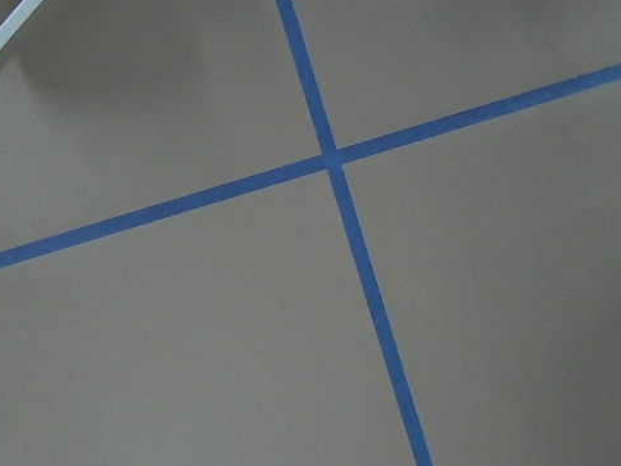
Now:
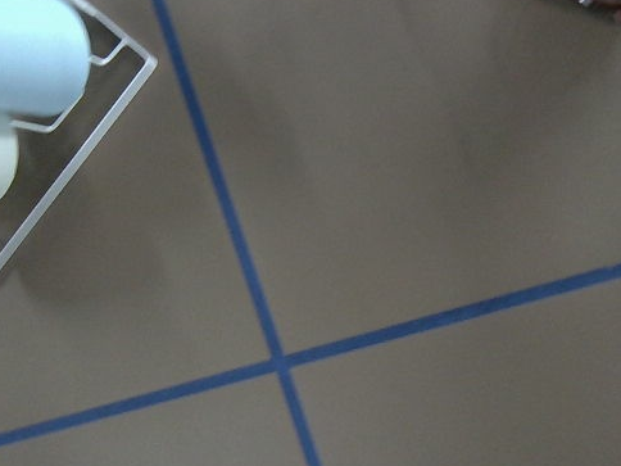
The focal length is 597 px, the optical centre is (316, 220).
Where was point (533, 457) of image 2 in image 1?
[606, 251]
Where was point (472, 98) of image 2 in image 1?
out of view
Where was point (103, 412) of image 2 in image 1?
[120, 222]
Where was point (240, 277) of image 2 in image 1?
[287, 63]
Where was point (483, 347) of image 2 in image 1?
[554, 134]
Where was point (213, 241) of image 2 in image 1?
[257, 22]
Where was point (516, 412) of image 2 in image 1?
[588, 203]
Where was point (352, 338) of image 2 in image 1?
[413, 128]
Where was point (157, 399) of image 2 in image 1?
[186, 204]
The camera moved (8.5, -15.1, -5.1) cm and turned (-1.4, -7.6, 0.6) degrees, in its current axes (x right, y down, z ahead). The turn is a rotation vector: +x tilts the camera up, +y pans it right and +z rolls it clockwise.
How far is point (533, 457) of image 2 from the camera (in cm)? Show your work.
In image 1: (606, 251)
Lens distortion: small
With the camera's turn undone = (606, 251) rotated by (1.4, 7.6, -0.6) degrees = (711, 235)
Shift in y = 235 - 457 = -222 px
Pixels from centre = 235 - 220 = 15 px
Depth = (focal length * move down - pixels from centre * move ahead) / shift = (597 * (-15.1) - 15 * (-5.1)) / (-222) = (-9014.7 - (-76.5)) / (-222) = -8938.2 / (-222) = 40.3 cm
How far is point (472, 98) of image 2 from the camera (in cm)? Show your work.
In image 1: out of view, so can't triangulate
Estimated depth ≈ 40.1 cm
